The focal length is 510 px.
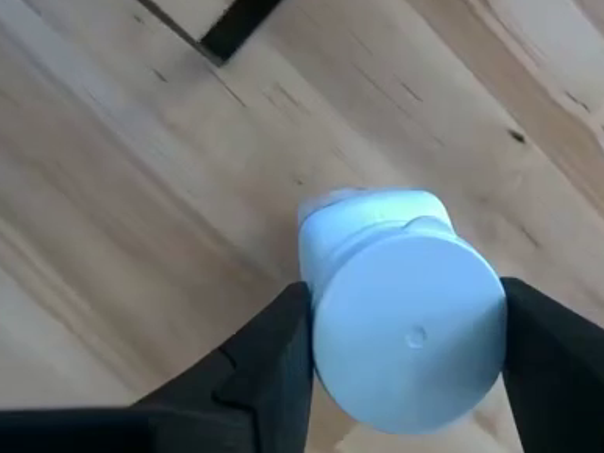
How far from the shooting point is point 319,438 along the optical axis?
0.644ft

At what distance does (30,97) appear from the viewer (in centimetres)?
17.8

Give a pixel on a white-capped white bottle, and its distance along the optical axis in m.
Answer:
(397,310), 0.092 m

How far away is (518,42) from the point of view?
0.18m

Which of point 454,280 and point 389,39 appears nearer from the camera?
point 454,280

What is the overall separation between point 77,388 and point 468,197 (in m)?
0.16

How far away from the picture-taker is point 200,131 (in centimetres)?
18.0

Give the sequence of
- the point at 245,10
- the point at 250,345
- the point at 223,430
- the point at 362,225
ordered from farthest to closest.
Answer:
the point at 245,10 → the point at 362,225 → the point at 250,345 → the point at 223,430

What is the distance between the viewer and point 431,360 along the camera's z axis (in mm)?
93

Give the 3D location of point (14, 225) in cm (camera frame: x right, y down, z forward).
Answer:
(-9.8, 0.0, 18.4)

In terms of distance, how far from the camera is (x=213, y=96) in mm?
178

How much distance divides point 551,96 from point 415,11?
60 millimetres

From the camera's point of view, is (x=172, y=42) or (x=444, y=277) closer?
(x=444, y=277)

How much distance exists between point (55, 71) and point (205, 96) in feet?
0.16

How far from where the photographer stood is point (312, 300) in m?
0.10

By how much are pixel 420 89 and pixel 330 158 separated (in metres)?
0.04

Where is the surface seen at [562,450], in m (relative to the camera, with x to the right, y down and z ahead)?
(0.038, 0.033, 0.071)

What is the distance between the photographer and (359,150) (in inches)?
7.12
